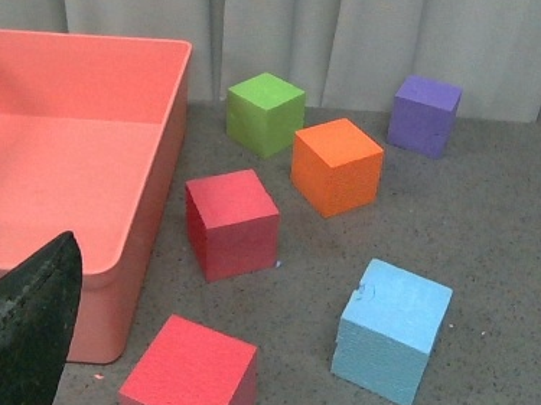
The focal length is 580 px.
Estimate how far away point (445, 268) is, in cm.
49.0
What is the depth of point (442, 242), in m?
0.519
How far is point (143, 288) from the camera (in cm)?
45.3
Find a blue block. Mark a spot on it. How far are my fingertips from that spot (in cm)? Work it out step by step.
Where the fingertips would meet: pixel (322, 254), depth ≈ 10.2 cm
Blue block: pixel (396, 313), depth ≈ 37.0 cm
Forward = object depth − fingertip depth = 37.0 − 10.2 = 26.8 cm
Right of the fingertips ≈ 7.4 cm
Down from the fingertips ≈ 8.7 cm
Straight-line distance = √(forward² + right² + down²) = √(26.8² + 7.4² + 8.7²) = 29.1 cm
